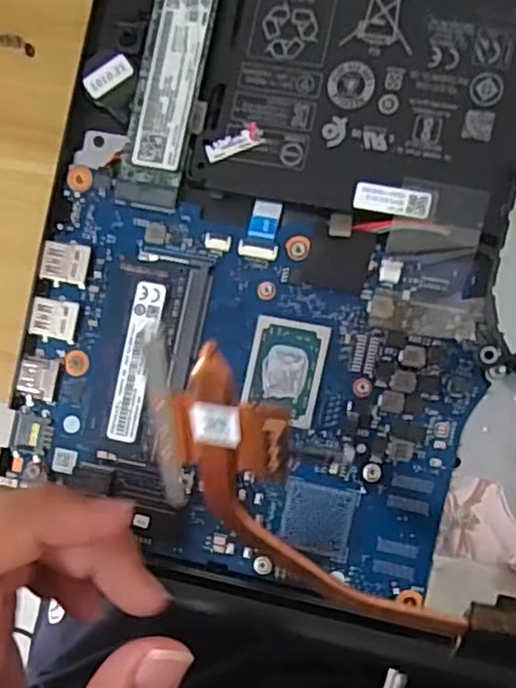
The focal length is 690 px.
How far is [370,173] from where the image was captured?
24.8cm

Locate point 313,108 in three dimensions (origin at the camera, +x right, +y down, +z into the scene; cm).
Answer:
(1.7, -7.5, 25.3)

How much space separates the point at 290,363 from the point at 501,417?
7.3cm

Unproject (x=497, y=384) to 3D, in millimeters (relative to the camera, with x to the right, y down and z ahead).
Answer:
(80, 16, 241)

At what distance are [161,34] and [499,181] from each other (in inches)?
4.93

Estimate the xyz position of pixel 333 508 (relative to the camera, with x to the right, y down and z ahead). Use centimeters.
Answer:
(2.6, 5.8, 23.5)

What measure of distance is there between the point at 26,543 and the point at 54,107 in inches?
6.92

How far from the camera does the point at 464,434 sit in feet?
0.788

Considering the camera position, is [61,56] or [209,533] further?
[61,56]

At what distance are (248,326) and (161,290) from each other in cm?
3.3

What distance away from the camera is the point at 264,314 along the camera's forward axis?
0.247m

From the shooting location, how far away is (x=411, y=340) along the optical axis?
242mm

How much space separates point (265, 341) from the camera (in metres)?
0.245

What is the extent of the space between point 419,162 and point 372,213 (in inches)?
0.85

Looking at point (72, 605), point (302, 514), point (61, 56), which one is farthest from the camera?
point (61, 56)

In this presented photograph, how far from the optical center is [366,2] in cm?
25.8

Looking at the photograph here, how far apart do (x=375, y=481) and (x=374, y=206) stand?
9.1 centimetres

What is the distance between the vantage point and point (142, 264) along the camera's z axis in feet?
0.817

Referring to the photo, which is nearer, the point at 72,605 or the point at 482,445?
the point at 72,605

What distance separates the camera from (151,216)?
0.836 feet

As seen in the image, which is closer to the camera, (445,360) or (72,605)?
(72,605)

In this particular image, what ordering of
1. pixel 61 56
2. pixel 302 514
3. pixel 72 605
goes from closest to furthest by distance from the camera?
pixel 72 605, pixel 302 514, pixel 61 56

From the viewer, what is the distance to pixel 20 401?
0.247 meters
